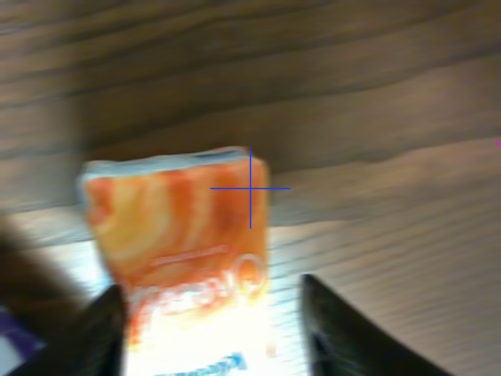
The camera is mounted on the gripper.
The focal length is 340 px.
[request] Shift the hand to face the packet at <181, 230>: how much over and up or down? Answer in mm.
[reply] left: 6; up: 24
